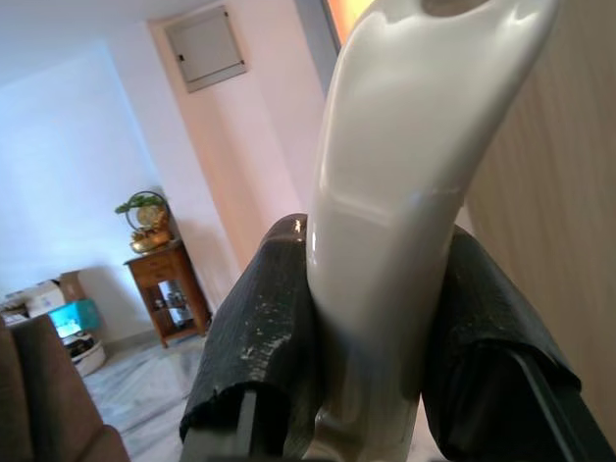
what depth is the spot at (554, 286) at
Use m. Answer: 0.944 meters
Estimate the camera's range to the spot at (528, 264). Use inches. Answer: 36.8 inches
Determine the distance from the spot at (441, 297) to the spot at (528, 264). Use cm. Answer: 100.7 centimeters
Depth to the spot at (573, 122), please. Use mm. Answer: 857 millimeters
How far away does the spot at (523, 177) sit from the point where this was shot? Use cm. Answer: 88.4 centimeters
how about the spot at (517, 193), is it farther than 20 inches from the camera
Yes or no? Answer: Yes
